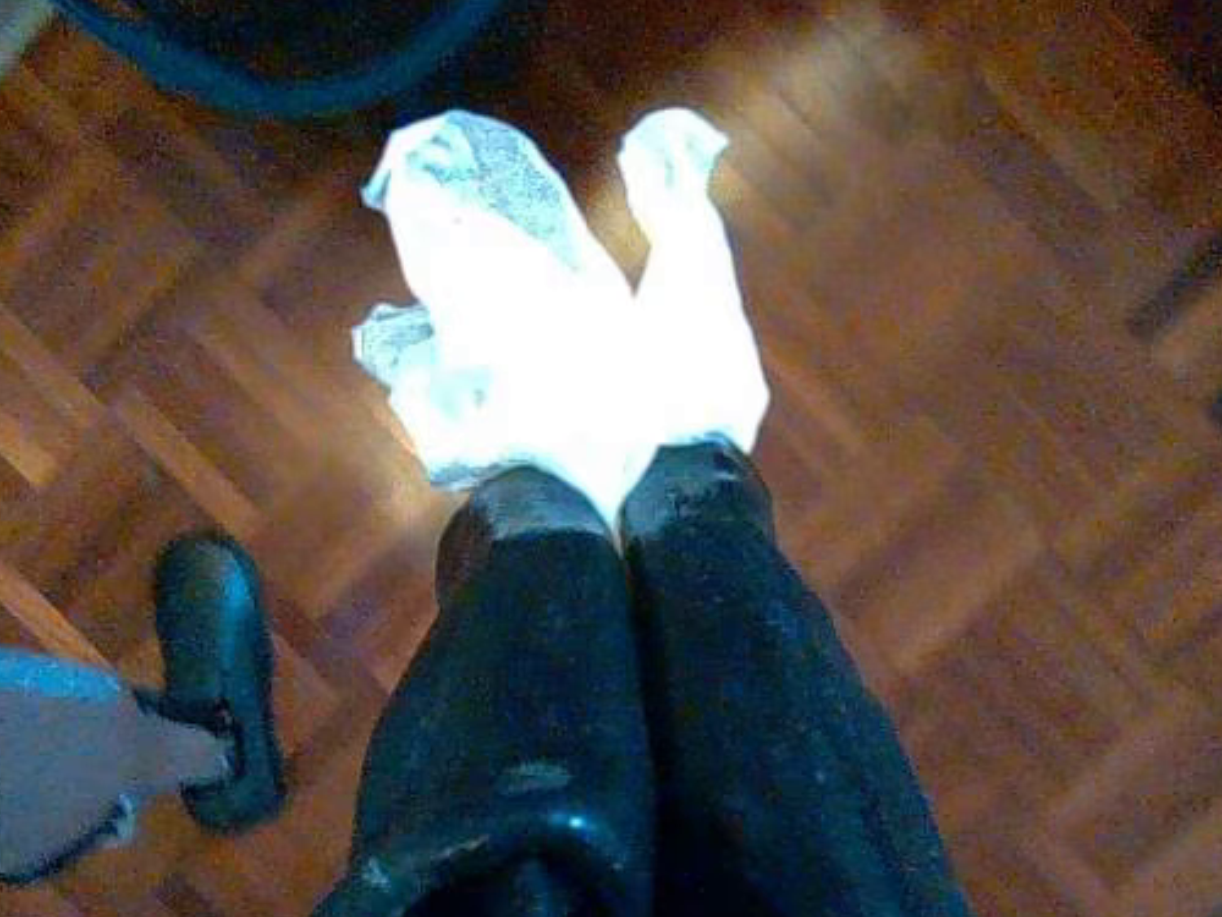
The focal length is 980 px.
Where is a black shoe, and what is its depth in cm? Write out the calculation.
Location: (213, 639)
Edge pixels: (199, 533), (229, 830)
Apparent size = sqrt((229 - 199)^2 + (830 - 533)^2) = 299 px
Real size ≈ 19.4 cm
Depth = focal length * real size / apparent size = 980 * 19.4 / 299 = 63.6 cm
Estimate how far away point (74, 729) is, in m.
0.385
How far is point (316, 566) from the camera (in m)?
0.641
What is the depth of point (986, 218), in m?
0.595
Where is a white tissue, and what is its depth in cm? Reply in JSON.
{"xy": [524, 358], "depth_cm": 9.1}
